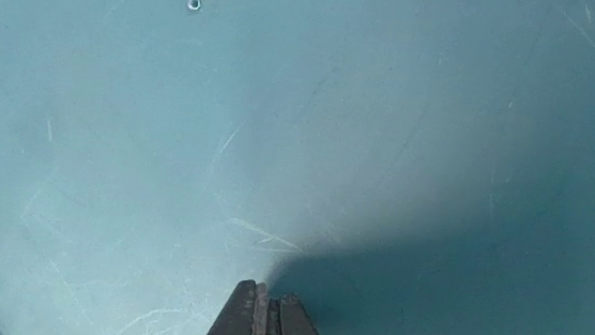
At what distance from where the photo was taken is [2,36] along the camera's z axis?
184 millimetres

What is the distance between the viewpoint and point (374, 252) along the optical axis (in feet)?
0.49

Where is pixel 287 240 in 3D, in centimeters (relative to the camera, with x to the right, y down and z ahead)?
(-0.2, 1.7, 15.8)

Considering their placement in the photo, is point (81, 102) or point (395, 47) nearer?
point (395, 47)

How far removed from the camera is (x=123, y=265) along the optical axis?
0.18 metres

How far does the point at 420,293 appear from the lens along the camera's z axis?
0.15 meters

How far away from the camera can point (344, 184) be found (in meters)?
0.15

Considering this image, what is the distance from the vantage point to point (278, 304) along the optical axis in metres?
0.13

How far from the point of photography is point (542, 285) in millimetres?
137

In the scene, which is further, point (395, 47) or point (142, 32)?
point (142, 32)

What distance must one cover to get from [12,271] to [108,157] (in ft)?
0.15

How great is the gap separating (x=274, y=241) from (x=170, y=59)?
0.05 meters

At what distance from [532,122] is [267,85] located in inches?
2.26

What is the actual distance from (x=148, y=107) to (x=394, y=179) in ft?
0.21

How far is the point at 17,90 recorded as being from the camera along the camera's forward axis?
0.18m

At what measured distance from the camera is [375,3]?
0.475 ft

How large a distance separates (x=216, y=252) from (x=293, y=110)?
1.55 inches

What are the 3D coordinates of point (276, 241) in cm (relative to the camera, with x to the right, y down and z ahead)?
(-0.5, 1.7, 15.9)

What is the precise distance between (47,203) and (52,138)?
18 millimetres

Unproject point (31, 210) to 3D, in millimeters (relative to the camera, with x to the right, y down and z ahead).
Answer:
(-72, 12, 185)

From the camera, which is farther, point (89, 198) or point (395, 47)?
point (89, 198)
